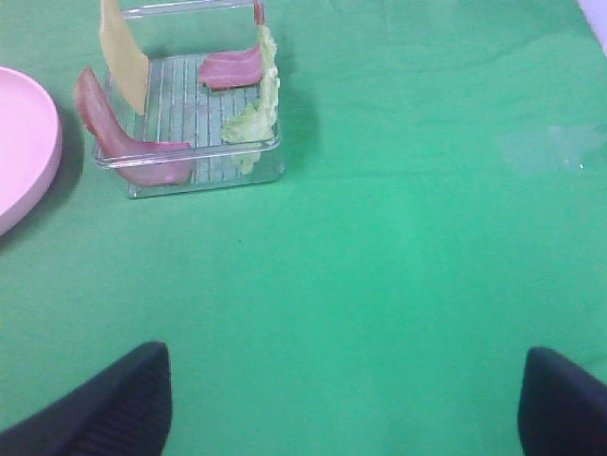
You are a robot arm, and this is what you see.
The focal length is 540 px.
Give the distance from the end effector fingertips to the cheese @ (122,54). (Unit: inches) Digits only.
17.0
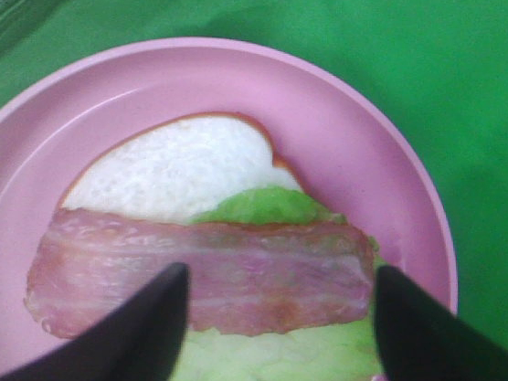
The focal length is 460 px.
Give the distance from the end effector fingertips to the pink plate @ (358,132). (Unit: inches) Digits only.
3.6
